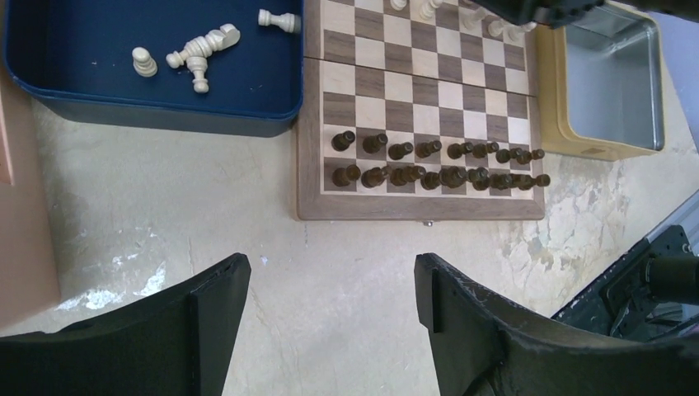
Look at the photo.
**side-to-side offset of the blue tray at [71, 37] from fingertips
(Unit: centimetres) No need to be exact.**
21 cm left.

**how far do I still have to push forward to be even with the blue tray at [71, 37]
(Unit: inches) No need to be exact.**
8 in.

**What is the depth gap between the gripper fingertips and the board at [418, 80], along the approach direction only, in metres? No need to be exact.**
0.25 m.

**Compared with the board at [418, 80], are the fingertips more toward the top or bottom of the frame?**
Bottom.

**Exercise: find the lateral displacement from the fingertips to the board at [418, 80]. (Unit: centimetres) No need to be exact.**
7 cm right.

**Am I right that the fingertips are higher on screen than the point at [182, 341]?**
Yes.

